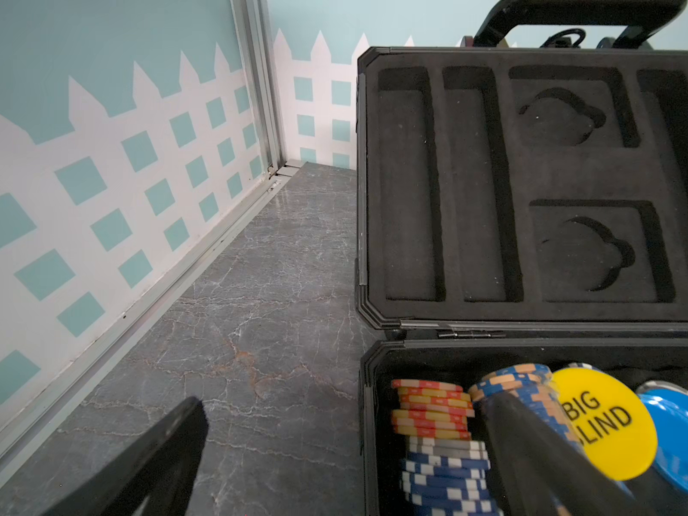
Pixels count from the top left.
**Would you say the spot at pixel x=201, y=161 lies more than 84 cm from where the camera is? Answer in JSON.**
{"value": false}

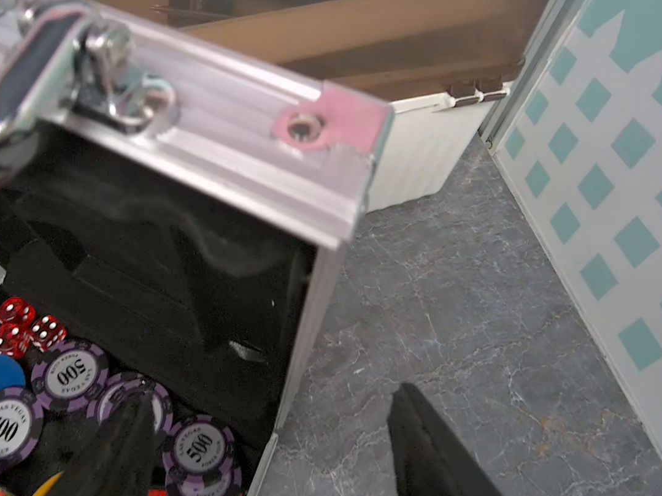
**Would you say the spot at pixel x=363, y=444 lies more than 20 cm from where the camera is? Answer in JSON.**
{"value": true}

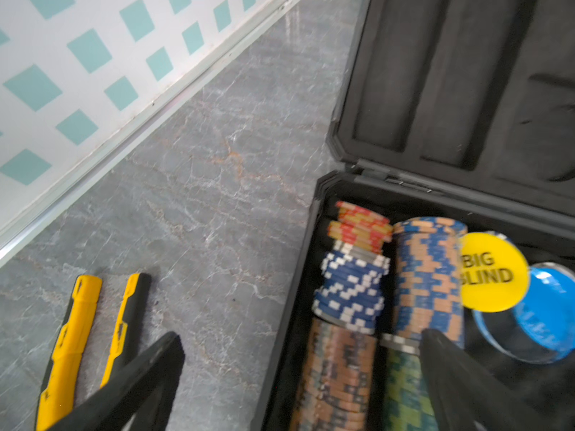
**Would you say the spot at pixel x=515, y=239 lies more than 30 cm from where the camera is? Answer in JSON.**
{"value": false}

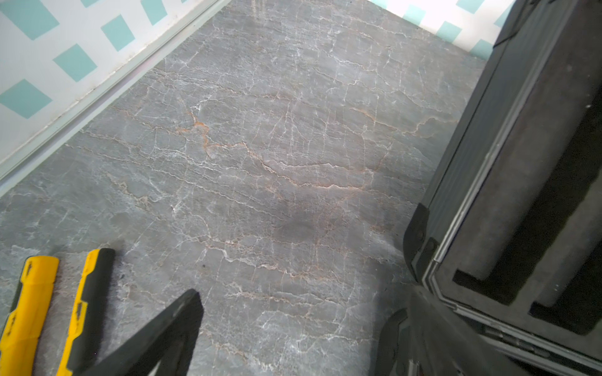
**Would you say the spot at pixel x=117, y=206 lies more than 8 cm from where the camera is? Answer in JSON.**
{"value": true}

